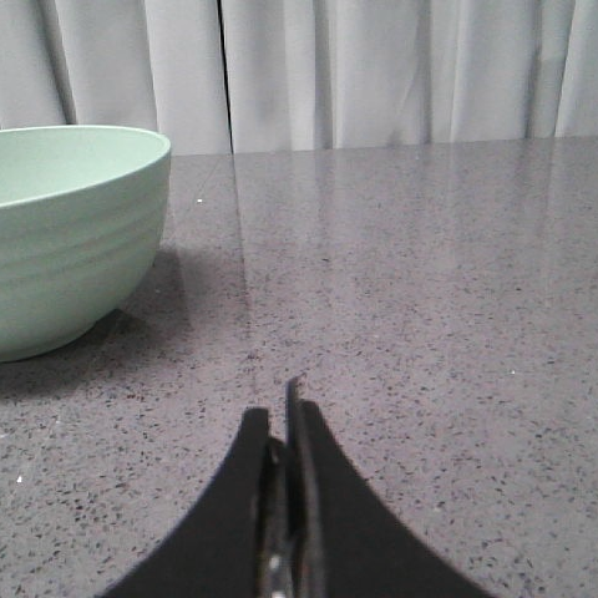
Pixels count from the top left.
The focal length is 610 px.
### From where this photo was taken, how far away is the bowl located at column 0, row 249?
[a] 7.7 cm
[b] 45.0 cm
[c] 25.0 cm
[d] 13.9 cm
[c] 25.0 cm

### What lateral correction lines the TCP up with the bowl?
[a] 11.4 cm to the right
[b] 11.4 cm to the left
[b] 11.4 cm to the left

